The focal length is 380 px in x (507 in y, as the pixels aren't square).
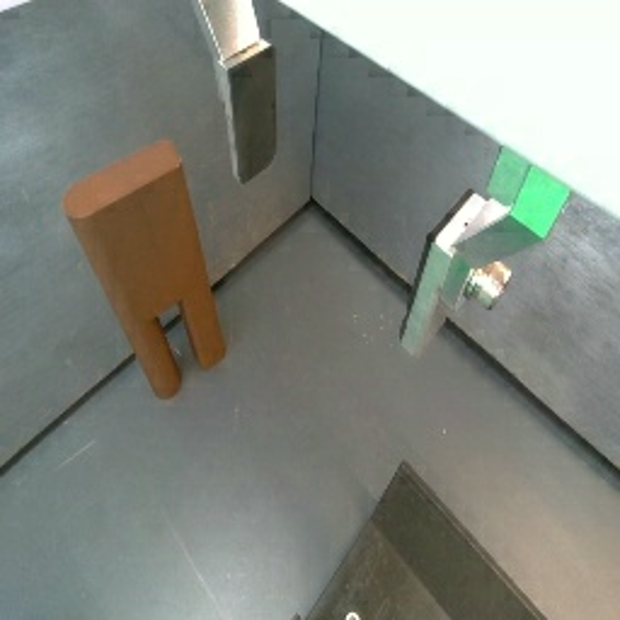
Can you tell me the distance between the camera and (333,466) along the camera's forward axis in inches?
11.28

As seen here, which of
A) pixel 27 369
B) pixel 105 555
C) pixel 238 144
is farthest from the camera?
pixel 27 369

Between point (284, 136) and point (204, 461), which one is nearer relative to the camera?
point (204, 461)

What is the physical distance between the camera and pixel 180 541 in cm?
26.3

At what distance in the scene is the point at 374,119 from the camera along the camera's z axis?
0.376 metres

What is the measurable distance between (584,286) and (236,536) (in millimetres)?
293

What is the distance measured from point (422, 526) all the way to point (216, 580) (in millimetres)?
138

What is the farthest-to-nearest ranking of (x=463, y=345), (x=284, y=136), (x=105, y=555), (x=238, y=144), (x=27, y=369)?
(x=284, y=136)
(x=463, y=345)
(x=27, y=369)
(x=105, y=555)
(x=238, y=144)

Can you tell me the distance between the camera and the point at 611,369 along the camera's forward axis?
0.276 meters

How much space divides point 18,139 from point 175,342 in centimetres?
16.3

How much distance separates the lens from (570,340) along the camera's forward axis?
0.289 metres

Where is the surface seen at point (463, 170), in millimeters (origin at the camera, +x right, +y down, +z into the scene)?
(141, -93, 331)

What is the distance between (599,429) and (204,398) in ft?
0.999

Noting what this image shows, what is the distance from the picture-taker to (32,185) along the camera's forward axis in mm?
282

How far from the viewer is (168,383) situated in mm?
302

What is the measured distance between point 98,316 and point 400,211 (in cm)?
27.5

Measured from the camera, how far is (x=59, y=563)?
10.11 inches

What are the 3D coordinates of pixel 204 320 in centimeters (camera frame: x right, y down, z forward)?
(-7.5, 0.5, 29.0)

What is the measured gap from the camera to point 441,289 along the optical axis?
0.116 meters

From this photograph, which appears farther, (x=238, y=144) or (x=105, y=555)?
(x=105, y=555)

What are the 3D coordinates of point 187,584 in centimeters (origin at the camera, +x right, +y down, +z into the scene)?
(-7.7, 13.6, 25.1)

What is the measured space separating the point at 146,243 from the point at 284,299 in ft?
0.516

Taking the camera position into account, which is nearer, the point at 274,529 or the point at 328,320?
the point at 274,529
